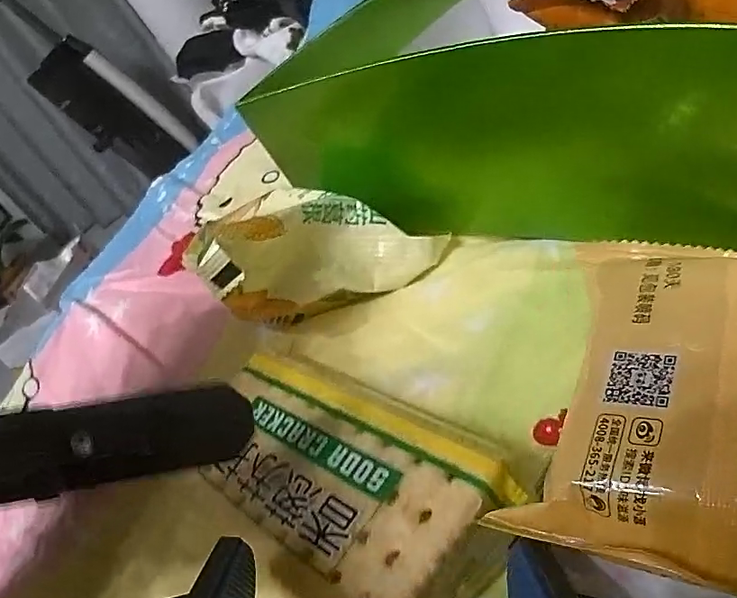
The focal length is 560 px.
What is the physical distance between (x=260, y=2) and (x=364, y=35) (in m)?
0.379

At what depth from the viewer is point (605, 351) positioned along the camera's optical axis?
0.107m

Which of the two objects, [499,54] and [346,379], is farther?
[346,379]

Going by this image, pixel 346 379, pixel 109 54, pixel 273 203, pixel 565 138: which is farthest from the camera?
pixel 109 54

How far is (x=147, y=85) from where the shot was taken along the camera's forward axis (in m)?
1.320

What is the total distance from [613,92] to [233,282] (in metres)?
0.114

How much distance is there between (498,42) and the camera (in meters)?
0.126

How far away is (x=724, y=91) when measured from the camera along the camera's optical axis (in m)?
0.100

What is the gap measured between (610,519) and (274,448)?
0.092m

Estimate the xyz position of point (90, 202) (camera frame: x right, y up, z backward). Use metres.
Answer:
(-1.004, 0.391, -1.840)

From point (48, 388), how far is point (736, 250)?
11.69 inches

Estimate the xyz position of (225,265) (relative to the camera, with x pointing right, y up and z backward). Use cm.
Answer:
(-4.0, 1.0, -15.5)

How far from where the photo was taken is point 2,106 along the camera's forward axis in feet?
5.070

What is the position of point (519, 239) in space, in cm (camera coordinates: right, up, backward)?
(5.0, 2.1, -18.1)

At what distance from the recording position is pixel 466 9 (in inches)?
11.90

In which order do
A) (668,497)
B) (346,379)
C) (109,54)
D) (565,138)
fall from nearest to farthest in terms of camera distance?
(668,497) < (565,138) < (346,379) < (109,54)

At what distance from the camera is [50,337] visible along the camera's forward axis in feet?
0.919

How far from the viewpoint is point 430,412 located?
151 millimetres

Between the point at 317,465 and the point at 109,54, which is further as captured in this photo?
the point at 109,54

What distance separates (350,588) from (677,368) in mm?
81

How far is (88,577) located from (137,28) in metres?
1.380

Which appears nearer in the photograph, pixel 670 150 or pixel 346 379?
pixel 670 150

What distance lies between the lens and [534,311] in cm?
15.9
